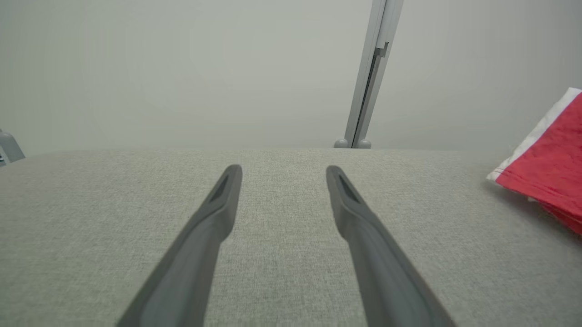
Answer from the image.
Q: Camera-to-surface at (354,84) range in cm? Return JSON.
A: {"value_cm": 58.3}
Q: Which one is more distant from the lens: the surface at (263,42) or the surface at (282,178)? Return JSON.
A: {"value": "surface at (263,42)"}
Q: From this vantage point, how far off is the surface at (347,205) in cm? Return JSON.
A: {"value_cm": 8.0}
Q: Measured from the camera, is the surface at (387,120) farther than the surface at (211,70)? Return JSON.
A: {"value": true}
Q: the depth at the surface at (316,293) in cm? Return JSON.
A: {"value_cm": 15.2}
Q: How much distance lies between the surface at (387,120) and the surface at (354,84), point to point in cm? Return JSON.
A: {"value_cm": 15.5}
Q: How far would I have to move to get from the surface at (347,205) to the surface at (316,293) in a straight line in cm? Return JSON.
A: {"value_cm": 10.5}
